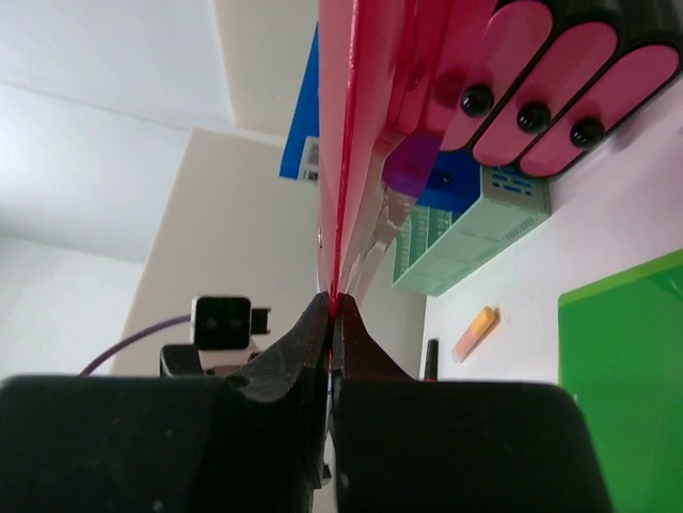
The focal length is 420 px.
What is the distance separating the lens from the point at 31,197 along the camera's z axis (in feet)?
4.753

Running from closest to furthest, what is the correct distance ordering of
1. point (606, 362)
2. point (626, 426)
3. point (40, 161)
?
point (626, 426)
point (606, 362)
point (40, 161)

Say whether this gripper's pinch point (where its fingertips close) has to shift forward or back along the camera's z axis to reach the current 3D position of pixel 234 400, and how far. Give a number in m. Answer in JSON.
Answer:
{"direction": "back", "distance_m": 0.110}

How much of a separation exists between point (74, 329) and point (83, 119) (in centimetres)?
129.7

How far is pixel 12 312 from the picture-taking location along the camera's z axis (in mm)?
1849

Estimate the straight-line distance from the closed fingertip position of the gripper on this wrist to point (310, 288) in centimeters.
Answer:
71.0

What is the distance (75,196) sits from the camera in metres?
1.388

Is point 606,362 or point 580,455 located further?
point 606,362

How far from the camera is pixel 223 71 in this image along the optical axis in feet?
2.560

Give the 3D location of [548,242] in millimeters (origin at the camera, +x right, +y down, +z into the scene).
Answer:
(229, -13, 484)

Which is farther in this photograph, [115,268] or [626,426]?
[115,268]

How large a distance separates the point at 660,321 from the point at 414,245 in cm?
41.6

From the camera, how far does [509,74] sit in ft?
1.176

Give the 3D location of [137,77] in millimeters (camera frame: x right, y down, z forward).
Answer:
(-423, -348, 820)

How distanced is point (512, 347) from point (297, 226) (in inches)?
20.74

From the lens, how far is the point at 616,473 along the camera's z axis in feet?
1.062

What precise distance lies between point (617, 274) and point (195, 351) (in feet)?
1.169

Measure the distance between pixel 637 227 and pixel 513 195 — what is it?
0.485ft

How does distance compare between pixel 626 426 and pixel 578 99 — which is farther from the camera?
pixel 578 99

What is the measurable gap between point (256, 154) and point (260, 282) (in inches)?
11.65

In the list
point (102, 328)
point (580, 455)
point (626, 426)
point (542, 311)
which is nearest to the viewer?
point (580, 455)

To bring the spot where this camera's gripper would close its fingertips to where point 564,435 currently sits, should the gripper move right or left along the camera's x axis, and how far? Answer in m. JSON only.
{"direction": "right", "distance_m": 0.022}

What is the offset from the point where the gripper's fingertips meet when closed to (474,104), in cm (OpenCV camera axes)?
(11.7, -15.3, 22.5)

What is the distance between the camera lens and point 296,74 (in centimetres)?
76.9

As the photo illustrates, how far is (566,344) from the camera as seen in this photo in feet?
1.359

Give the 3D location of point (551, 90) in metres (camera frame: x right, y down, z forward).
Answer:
(0.178, -0.145, 0.368)

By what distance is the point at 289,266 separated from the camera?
2.822 ft
